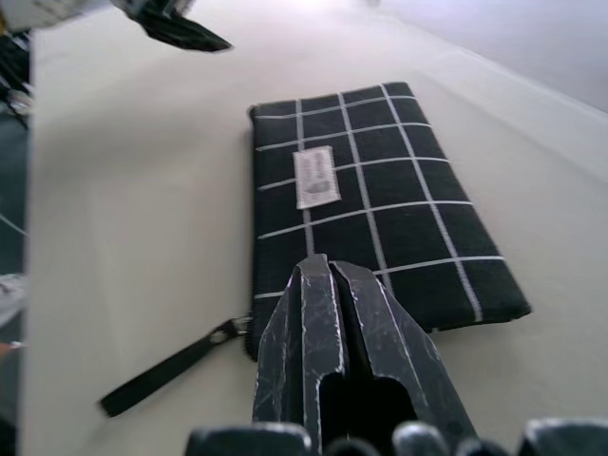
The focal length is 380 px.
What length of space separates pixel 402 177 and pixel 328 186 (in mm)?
46

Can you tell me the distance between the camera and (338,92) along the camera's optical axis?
0.341 m

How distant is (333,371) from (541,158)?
25.4cm

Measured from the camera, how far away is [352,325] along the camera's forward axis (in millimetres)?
66

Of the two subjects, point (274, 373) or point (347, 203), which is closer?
point (274, 373)

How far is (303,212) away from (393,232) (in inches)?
2.16

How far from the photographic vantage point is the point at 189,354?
0.191 metres

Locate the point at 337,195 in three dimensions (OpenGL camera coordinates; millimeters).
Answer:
(23, 20, -230)

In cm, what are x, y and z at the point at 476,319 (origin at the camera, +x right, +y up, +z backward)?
(8.0, -4.1, -16.8)

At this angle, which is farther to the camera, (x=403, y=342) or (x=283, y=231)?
(x=283, y=231)

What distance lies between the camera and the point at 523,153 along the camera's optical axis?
252 millimetres

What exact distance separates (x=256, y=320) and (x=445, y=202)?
0.406ft

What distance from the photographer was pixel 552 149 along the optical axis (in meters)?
0.251

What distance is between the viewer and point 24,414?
19.3 cm

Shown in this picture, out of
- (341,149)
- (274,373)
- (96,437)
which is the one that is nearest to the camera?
(274,373)

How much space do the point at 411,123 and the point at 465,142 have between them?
41 millimetres

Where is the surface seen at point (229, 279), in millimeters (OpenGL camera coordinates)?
(-42, -31, -225)

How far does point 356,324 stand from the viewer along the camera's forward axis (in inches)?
2.57

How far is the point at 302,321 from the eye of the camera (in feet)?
0.215

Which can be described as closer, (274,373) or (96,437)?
(274,373)

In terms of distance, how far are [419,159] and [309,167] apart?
71 mm

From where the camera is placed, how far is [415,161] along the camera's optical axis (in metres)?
0.239

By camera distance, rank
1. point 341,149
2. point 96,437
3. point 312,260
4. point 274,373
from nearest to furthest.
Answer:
1. point 274,373
2. point 312,260
3. point 96,437
4. point 341,149
